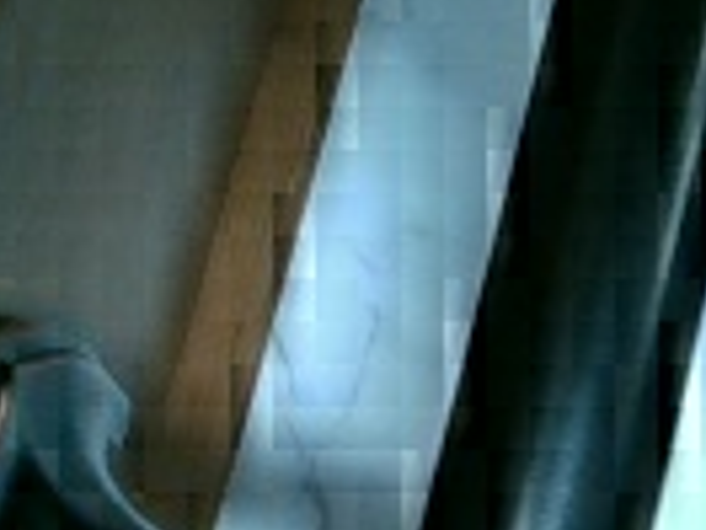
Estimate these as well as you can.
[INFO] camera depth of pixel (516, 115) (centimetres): 23.0
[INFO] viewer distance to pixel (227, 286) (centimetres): 22.9
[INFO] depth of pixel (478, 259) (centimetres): 22.8
